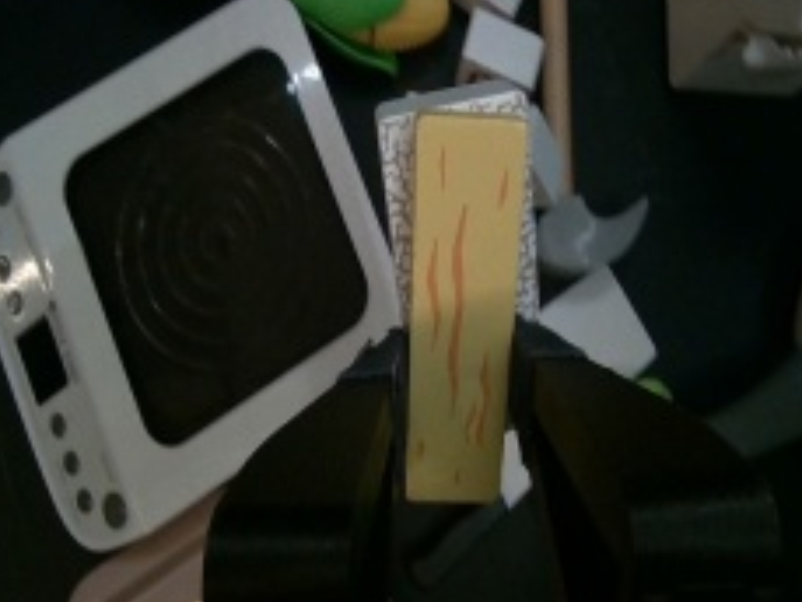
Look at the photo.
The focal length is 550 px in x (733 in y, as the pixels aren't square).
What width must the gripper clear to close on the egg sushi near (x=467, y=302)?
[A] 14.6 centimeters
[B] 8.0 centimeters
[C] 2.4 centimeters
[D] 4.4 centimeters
[C] 2.4 centimeters

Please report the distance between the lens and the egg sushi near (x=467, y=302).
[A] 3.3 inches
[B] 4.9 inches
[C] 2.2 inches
[B] 4.9 inches

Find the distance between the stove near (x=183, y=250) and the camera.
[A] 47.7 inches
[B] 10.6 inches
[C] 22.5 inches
[B] 10.6 inches

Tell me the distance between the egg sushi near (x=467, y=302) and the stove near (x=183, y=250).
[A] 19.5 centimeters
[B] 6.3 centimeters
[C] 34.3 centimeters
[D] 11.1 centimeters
[A] 19.5 centimeters

